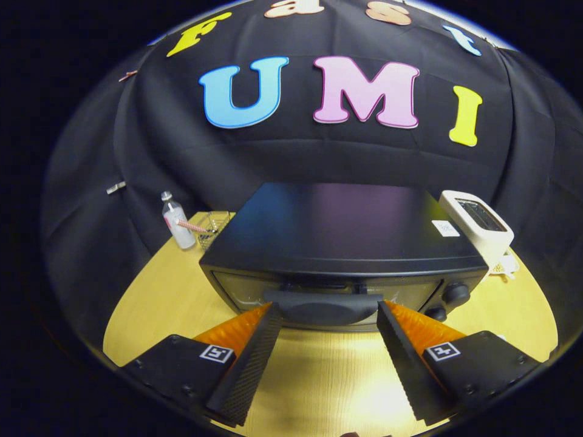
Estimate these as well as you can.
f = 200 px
How far away from the viewer does the black toaster oven at pixel (340, 233) sit? Tell me briefly.
202 millimeters from the camera.

which of the spot at pixel (281, 104) and the spot at pixel (235, 199) does the camera see from farther away
Tell me briefly.
Probably the spot at pixel (235, 199).

What depth would a depth sensor at the camera report for the spot at pixel (363, 268)? Tell me briefly.
Somewhere near 154 millimeters.

From this vantage point, how far off is the spot at pixel (269, 132)? Tell me briefly.
Roughly 658 millimeters.

Camera distance of the spot at pixel (175, 275)? Tell me briefly.
The spot at pixel (175, 275) sits about 424 millimeters away.

Estimate how far from the lens the spot at pixel (339, 284) is. Tell me briefly.
Its depth is about 158 millimeters.

More than 340 millimeters between the camera and the spot at pixel (466, 118)? True or false?
true

Estimate the real-world distance between the black toaster oven at pixel (340, 233) and the spot at pixel (363, 268). Tell me briefly.
Straight line: 57 millimeters.

